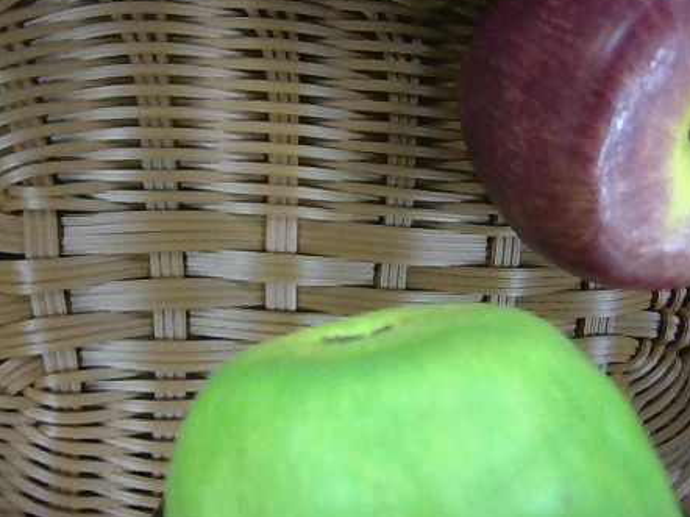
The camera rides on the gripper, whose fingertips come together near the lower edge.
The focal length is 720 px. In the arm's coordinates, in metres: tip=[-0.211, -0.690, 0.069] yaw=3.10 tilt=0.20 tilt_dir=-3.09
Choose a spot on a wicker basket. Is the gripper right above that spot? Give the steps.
Wicker basket: at (155, 139)
Going straight down, the gripper lands at: (357, 413)
Gap right in the picture ≈ -0.054 m
Gap up in the picture ≈ 0.080 m
Picture right, in the arm's axes = (cos(yaw), sin(yaw)) = (cos(3.10), sin(3.10)) = (-0.999, 0.042)
Picture up, in the arm's axes = (-sin(yaw), cos(yaw)) = (-0.042, -0.999)
Move = gap right · picture right + gap up · picture up = -0.054 · (-0.999, 0.042) + 0.080 · (-0.042, -0.999) = (0.051, -0.082) m
New position = tip + move = (-0.211, -0.690) + (0.051, -0.082) = (-0.160, -0.772) m
Length of the move = √(0.051² + (-0.082)²) = 0.097 m
Lined up (within 0.02 m)? 0.097 ≥ 0.02, so no
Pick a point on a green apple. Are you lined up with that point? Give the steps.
Green apple: at (422, 452)
Going straight down, the gripper lands at: (357, 413)
Gap right in the picture ≈ -0.008 m (as if seen from straight overhead; perspective puts the point's pixel right of the landing spot)
Gap up in the picture ≈ 0.026 m (as if seen from straight overhead; perspective puts the point's pixel below the landing spot)
Picture right, in the arm's axes = (cos(yaw), sin(yaw)) = (cos(3.10), sin(3.10)) = (-0.999, 0.042)
Picture up, in the arm's axes = (-sin(yaw), cos(yaw)) = (-0.042, -0.999)
Move = gap right · picture right + gap up · picture up = -0.008 · (-0.999, 0.042) + 0.026 · (-0.042, -0.999) = (0.007, -0.026) m
New position = tip + move = (-0.211, -0.690) + (0.007, -0.026) = (-0.204, -0.716) m
Length of the move = √(0.007² + (-0.026)²) = 0.027 m
Lined up (within 0.02 m)? 0.027 ≥ 0.02, so no
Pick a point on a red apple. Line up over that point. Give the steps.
Red apple: at (651, 92)
Going straight down, the gripper lands at: (357, 413)
Gap right in the picture ≈ 0.045 m
Gap up in the picture ≈ 0.085 m
Picture right, in the arm's axes = (cos(yaw), sin(yaw)) = (cos(3.10), sin(3.10)) = (-0.999, 0.042)
Picture up, in the arm's axes = (-sin(yaw), cos(yaw)) = (-0.042, -0.999)
Move = gap right · picture right + gap up · picture up = 0.045 · (-0.999, 0.042) + 0.085 · (-0.042, -0.999) = (-0.049, -0.083) m
New position = tip + move = (-0.211, -0.690) + (-0.049, -0.083) = (-0.260, -0.773) m
Length of the move = √((-0.049)² + (-0.083)²) = 0.096 m
Lined up before moving (within 0.02 m)? 0.096 ≥ 0.02, so no
